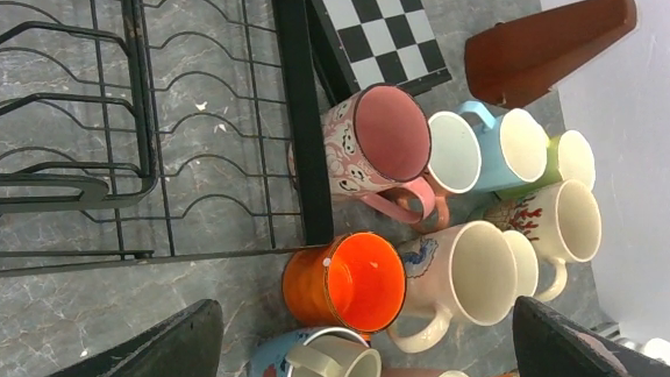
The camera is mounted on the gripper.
Along the gripper's pointing direction, would the dish rack at (x=82, y=141) lie beyond a 50cm advance? (yes/no) No.
whats the distance gripper tips -> the orange cup at (x=344, y=275) About 32.9cm.
From the wrist camera, does the dish rack at (x=82, y=141) show up left or right of the gripper? Left.
